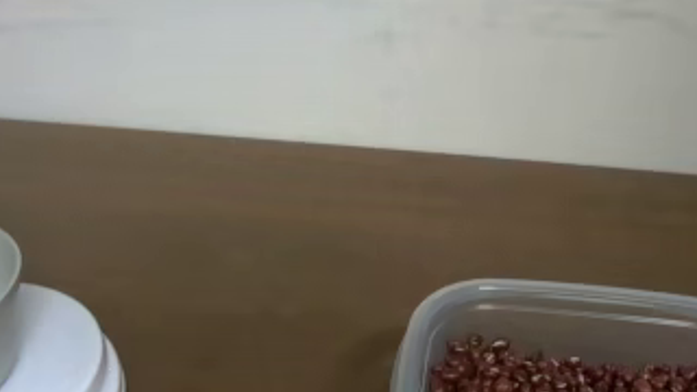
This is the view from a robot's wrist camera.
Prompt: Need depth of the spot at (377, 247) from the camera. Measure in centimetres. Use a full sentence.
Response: In camera coordinates, the spot at (377, 247) has a depth of 48.4 centimetres.

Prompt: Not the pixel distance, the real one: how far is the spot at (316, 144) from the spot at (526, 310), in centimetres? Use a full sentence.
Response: A string stretched from the spot at (316, 144) to the spot at (526, 310) would measure 36.5 centimetres.

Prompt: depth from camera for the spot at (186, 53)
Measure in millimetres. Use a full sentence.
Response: The distance from the camera to the spot at (186, 53) is 633 millimetres.

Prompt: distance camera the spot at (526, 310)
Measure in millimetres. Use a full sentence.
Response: The spot at (526, 310) is at a depth of 304 millimetres.

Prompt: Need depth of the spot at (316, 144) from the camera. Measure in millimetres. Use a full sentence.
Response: The spot at (316, 144) has a depth from the camera of 641 millimetres.

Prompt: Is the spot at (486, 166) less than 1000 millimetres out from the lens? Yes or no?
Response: yes

